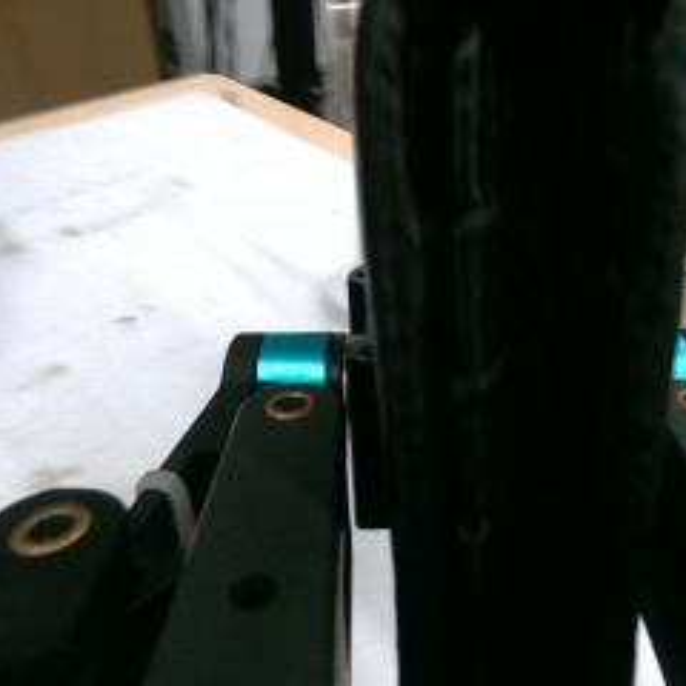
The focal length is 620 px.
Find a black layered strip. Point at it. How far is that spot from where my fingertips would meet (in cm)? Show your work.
Where the fingertips would meet: pixel (459, 390), depth ≈ 11.2 cm
Black layered strip: pixel (527, 98), depth ≈ 5.5 cm
Forward = object depth − fingertip depth = 5.5 − 11.2 = -5.7 cm
Right of the fingertips ≈ 0.1 cm
Down from the fingertips ≈ -3.0 cm
Straight-line distance = √(forward² + right² + down²) = √((-5.7)² + 0.1² + (-3.0)²) = 6.4 cm
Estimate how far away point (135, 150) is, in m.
0.554
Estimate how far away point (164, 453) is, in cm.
30.2
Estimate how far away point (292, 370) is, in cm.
9.6
